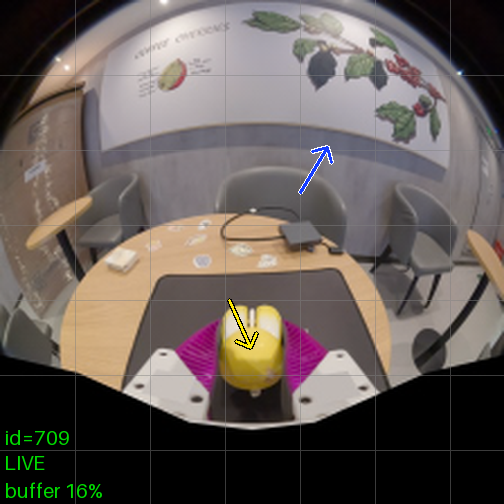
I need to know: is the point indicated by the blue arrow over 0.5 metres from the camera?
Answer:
Yes
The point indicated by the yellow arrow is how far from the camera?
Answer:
0.118 metres
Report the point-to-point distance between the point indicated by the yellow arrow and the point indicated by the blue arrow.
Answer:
1.311 metres
